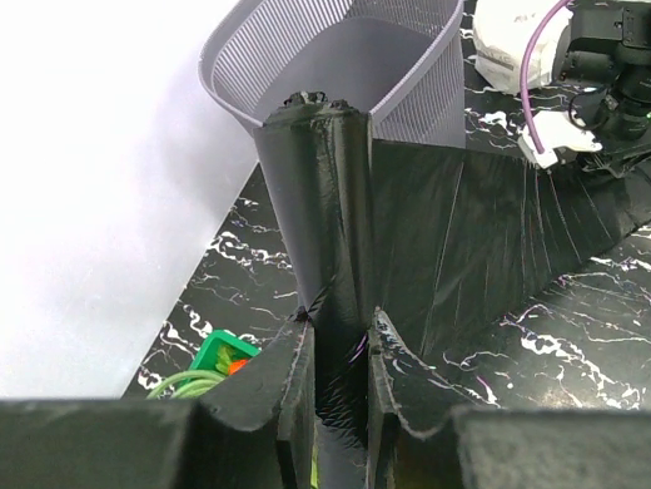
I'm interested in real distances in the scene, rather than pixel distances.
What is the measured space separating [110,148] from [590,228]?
0.600 metres

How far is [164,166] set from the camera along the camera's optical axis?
68.5cm

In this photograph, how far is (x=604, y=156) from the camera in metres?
0.538

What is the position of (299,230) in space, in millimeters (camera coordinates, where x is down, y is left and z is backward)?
(-3, 6, -115)

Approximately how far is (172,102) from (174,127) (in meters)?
0.034

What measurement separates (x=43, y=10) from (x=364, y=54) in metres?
0.379

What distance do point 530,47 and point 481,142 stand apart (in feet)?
0.827

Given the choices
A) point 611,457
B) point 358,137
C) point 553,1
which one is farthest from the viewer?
point 553,1

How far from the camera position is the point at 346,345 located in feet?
0.395

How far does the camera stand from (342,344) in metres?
0.120

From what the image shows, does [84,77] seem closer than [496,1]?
Yes

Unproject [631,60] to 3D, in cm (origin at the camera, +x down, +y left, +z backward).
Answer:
(-17.1, -28.5, -44.2)

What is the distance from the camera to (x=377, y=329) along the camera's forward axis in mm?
121

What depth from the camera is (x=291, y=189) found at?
0.113m

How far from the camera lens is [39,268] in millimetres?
574

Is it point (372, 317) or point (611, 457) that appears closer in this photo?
point (611, 457)

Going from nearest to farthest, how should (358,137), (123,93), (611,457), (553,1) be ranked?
(611,457)
(358,137)
(123,93)
(553,1)

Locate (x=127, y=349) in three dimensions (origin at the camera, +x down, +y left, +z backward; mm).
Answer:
(155, 294, -730)

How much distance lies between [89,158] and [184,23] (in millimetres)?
215

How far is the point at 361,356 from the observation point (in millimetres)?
122

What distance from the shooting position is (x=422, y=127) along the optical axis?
505 mm

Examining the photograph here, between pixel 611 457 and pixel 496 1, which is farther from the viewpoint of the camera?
pixel 496 1

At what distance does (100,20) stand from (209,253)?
14.65 inches
